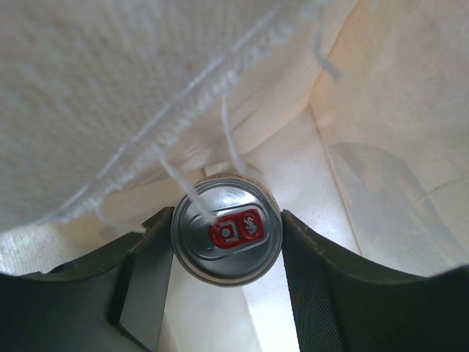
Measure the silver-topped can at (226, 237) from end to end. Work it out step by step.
True span ≈ 5.2 cm
Edges: (226, 172), (226, 286)
Span in pixels = 286 − 172 = 114 px
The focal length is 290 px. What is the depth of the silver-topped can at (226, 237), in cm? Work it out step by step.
Distance from the camera = focal length × true span / span in pixels = 290 × 5.2 / 114 = 13.2 cm
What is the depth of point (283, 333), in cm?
26.7
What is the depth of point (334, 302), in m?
0.068
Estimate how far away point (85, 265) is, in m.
0.075
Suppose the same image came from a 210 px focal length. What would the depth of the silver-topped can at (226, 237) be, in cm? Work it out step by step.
Distance from the camera = focal length × true span / span in pixels = 210 × 5.2 / 114 = 9.6 cm
